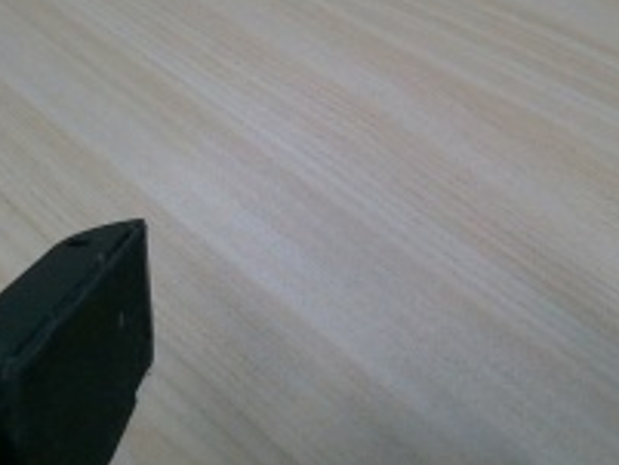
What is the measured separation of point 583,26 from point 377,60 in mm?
64

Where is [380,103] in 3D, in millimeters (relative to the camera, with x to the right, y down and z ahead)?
(19, -35, 178)

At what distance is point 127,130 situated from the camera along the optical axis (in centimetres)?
17.5

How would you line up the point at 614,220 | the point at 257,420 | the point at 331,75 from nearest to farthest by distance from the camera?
the point at 257,420 < the point at 614,220 < the point at 331,75

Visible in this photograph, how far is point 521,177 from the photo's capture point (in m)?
0.164

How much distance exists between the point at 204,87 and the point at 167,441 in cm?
9.5

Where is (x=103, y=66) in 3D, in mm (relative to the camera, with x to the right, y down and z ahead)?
(-57, -47, 188)

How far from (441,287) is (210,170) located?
64 mm

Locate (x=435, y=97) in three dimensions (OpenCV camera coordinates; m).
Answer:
(0.034, -0.037, 0.179)

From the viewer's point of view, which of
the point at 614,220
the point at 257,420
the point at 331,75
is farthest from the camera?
the point at 331,75

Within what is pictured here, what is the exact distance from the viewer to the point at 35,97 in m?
0.182

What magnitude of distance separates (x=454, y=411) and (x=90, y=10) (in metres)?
0.154

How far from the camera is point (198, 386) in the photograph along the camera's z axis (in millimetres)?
138

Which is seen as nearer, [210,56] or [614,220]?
[614,220]

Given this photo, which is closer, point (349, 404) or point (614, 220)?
point (349, 404)

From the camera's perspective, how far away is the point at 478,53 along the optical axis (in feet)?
0.616

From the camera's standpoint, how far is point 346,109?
177mm

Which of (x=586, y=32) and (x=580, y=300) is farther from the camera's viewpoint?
(x=586, y=32)

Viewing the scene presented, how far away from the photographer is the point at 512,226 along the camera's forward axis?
0.514ft

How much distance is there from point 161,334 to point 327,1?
0.114m

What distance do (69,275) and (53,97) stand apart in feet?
0.384

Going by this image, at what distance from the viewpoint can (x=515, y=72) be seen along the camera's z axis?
0.602 feet

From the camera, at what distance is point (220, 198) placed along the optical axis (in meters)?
0.163
